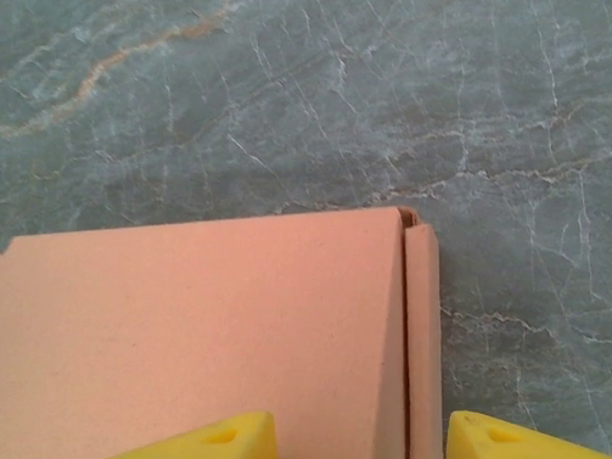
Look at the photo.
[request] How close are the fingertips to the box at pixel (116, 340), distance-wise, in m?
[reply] The gap is 0.078 m.
